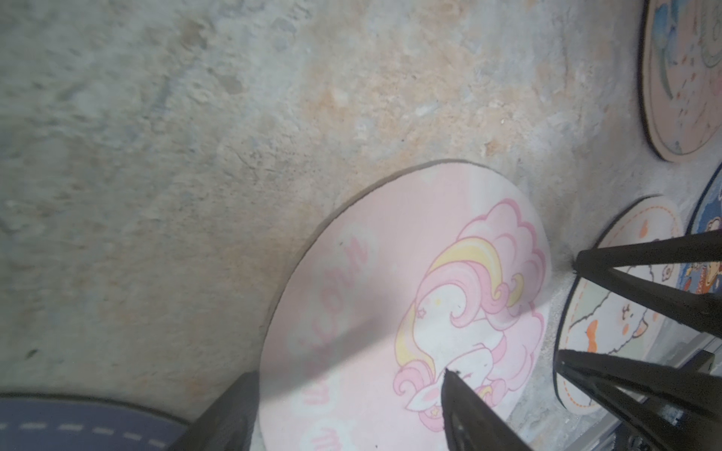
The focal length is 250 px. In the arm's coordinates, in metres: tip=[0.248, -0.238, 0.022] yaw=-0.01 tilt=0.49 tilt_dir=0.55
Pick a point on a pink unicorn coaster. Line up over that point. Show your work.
Pink unicorn coaster: pixel (410, 296)
Going straight down, the gripper lands at: (342, 354)
Gap right in the image ≈ 0.032 m
Gap up in the image ≈ 0.018 m
Image right, in the arm's axes = (cos(yaw), sin(yaw)) = (cos(-0.01), sin(-0.01)) = (1.000, -0.010)
Image up, in the arm's axes = (-sin(yaw), cos(yaw)) = (0.010, 1.000)
Move = gap right * image right + gap up * image up = 0.032 * (1.000, -0.010) + 0.018 * (0.010, 1.000) = (0.032, 0.018) m
New position = tip + move = (0.248, -0.238) + (0.032, 0.018) = (0.280, -0.220) m
Length of the move = sqrt(0.032^2 + 0.018^2) = 0.037 m
Lined up already (within 0.02 m)? 0.037 >= 0.02, so no
